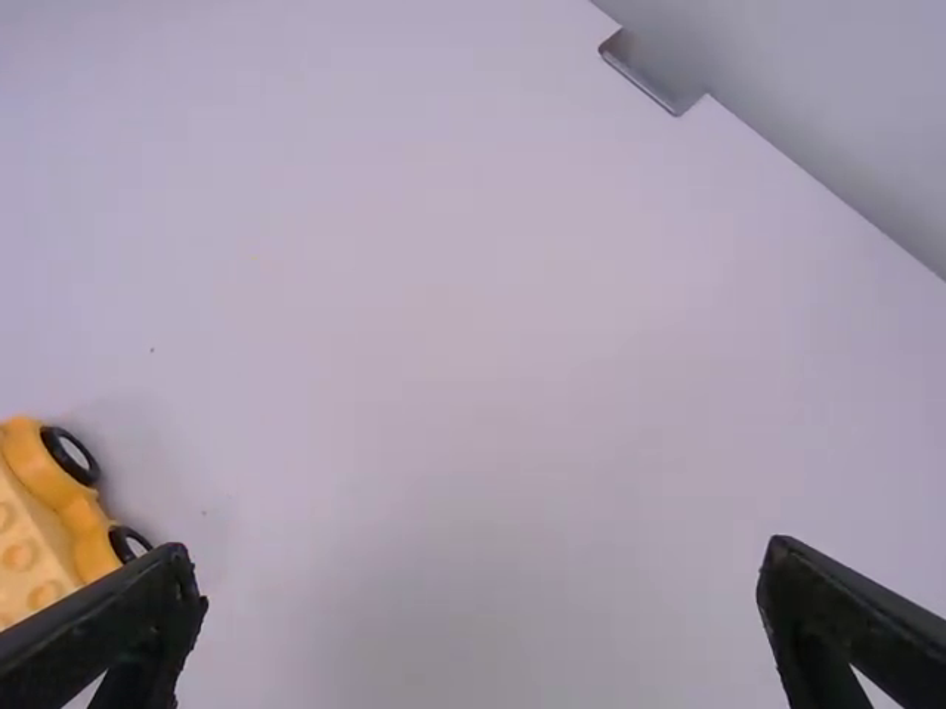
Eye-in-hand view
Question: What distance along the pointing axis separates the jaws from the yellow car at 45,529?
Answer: 0.077 metres

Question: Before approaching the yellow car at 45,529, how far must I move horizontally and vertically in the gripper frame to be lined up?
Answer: left by 0.144 metres and down by 0.061 metres

